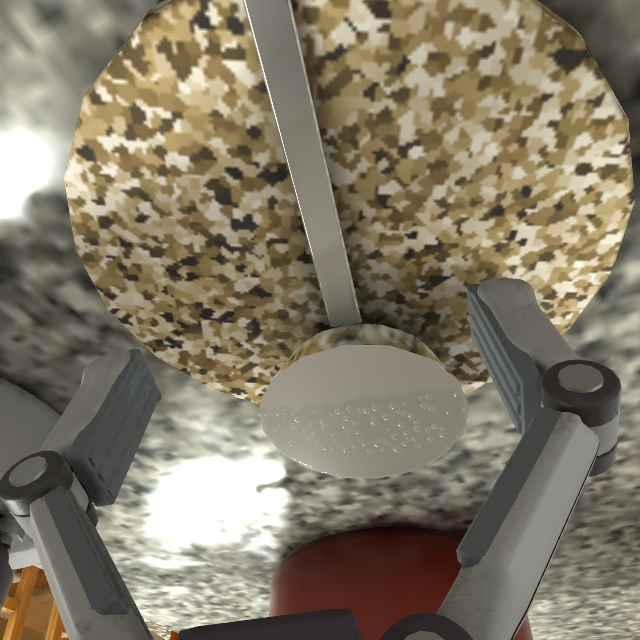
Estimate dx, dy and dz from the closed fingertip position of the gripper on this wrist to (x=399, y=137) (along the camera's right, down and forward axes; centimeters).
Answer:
(2.8, -6.4, 4.0)

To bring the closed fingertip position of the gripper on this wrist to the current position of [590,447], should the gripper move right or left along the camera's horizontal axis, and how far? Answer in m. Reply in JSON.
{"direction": "right", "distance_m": 0.045}

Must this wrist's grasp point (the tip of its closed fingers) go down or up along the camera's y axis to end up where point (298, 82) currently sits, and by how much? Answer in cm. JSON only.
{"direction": "up", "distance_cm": 7.4}

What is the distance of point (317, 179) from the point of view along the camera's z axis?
17.1cm

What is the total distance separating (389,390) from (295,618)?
0.503ft

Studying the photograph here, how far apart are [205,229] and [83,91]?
0.185 ft

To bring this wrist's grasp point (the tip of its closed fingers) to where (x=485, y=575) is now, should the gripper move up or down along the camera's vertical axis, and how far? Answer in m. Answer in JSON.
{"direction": "down", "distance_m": 0.023}

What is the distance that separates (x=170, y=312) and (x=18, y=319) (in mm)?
78

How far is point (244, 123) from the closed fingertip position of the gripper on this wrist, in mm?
80

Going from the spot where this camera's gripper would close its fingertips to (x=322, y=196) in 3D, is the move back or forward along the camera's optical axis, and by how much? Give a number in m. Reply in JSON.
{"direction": "forward", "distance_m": 0.046}

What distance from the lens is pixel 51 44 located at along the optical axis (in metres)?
0.164

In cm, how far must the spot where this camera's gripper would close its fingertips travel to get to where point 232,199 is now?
8.0

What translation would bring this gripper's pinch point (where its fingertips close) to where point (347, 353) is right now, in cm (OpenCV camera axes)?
(1.3, 0.4, 7.0)

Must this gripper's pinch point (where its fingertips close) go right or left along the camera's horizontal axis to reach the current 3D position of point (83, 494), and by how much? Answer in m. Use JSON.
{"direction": "left", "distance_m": 0.042}

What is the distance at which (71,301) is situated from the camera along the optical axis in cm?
24.0

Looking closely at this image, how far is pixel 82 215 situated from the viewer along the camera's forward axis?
0.193 metres

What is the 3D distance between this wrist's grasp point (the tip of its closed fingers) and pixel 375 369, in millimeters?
79

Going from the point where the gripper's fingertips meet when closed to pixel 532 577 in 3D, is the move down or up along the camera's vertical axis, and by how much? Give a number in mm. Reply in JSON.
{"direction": "down", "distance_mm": 24}

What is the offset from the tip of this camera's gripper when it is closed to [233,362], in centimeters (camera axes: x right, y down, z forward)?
(-3.5, 1.1, 11.9)

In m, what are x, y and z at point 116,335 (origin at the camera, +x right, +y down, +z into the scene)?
(-0.094, 0.007, 0.255)
